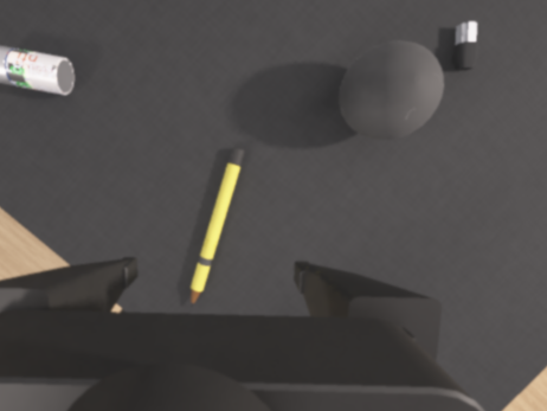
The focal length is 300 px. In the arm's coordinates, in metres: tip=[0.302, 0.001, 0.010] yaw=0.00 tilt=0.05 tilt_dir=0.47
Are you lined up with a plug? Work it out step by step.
Plug: pixel (465, 46)
Where the gripper would land: (219, 231)
Error right in the image ≈ 0.191 m
Error up in the image ≈ 0.151 m
Image right, in the arm's axes = (cos(yaw), sin(yaw)) = (cos(0.00), sin(0.00)) = (1.000, 0.000)
Image up, in the arm's axes = (-sin(yaw), cos(yaw)) = (0.000, 1.000)
Move = error right · image right + error up · image up = 0.191 · (1.000, 0.000) + 0.151 · (0.000, 1.000) = (0.191, 0.151) m
Target = tip + move = (0.302, 0.001) + (0.191, 0.151) = (0.493, 0.152) m
Distance to move = √(0.191² + 0.151²) = 0.243 m
Lined up (within 0.02 m)? 0.243 ≥ 0.02, so no
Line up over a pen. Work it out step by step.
Pen: pixel (217, 223)
Where the gripper would land: (219, 231)
Error right in the image ≈ -0.002 m
Error up in the image ≈ 0.006 m
Image right, in the arm's axes = (cos(yaw), sin(yaw)) = (cos(0.00), sin(0.00)) = (1.000, 0.000)
Image up, in the arm's axes = (-sin(yaw), cos(yaw)) = (0.000, 1.000)
Move = error right · image right + error up · image up = -0.002 · (1.000, 0.000) + 0.006 · (0.000, 1.000) = (-0.002, 0.006) m
Target = tip + move = (0.302, 0.001) + (-0.002, 0.006) = (0.300, 0.007) m
Distance to move = √((-0.002)² + 0.006²) = 0.006 m
Lined up before the move (within 0.02 m)? 0.006 < 0.02, so yes
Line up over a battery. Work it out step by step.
Battery: pixel (29, 69)
Where the gripper would land: (219, 231)
Error right in the image ≈ -0.137 m
Error up in the image ≈ 0.117 m
Image right, in the arm's axes = (cos(yaw), sin(yaw)) = (cos(0.00), sin(0.00)) = (1.000, 0.000)
Image up, in the arm's axes = (-sin(yaw), cos(yaw)) = (0.000, 1.000)
Move = error right · image right + error up · image up = -0.137 · (1.000, 0.000) + 0.117 · (0.000, 1.000) = (-0.137, 0.117) m
Target = tip + move = (0.302, 0.001) + (-0.137, 0.117) = (0.165, 0.118) m
Distance to move = √((-0.137)² + 0.117²) = 0.180 m
Lined up before the move (within 0.02 m)? 0.180 ≥ 0.02, so no
